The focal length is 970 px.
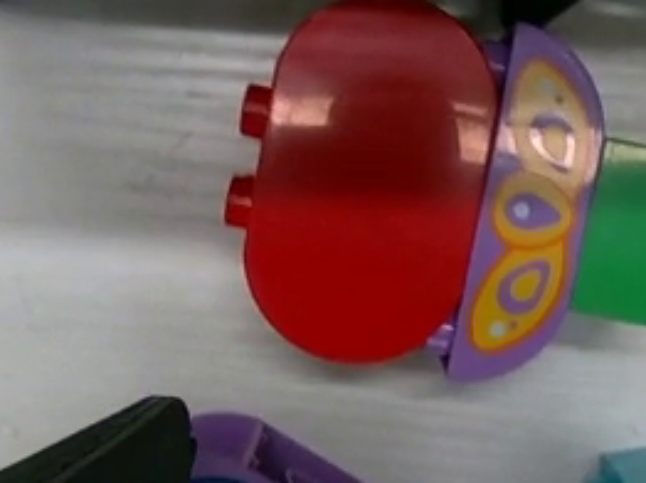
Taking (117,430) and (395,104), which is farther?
(395,104)

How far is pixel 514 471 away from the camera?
20.2cm

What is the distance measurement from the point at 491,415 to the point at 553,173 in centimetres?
6.1

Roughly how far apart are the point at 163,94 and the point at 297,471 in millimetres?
79

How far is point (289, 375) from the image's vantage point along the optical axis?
0.666 feet

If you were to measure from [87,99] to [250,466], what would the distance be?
0.259 ft

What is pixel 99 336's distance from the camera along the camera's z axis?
0.204 m

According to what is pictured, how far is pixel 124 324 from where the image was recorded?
0.204 metres

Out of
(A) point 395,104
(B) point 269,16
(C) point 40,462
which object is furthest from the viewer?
(B) point 269,16

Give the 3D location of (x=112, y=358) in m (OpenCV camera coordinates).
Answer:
(-0.042, 0.024, 0.204)

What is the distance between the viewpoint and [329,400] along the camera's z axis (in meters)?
0.203

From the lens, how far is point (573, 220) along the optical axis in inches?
6.55

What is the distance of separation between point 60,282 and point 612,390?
0.116 meters

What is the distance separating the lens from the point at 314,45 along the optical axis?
167 millimetres

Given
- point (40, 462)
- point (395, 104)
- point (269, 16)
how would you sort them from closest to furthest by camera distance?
point (40, 462) < point (395, 104) < point (269, 16)

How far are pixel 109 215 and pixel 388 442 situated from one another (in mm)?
73

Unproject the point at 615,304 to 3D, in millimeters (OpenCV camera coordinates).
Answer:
(52, 11, 168)

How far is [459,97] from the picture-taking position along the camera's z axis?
0.166m

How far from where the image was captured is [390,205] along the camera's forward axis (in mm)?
168

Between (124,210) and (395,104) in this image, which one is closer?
(395,104)

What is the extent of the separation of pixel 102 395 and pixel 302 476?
4.5 centimetres

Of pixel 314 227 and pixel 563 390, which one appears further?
pixel 563 390

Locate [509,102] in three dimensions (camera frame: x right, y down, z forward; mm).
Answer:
(32, -24, 165)
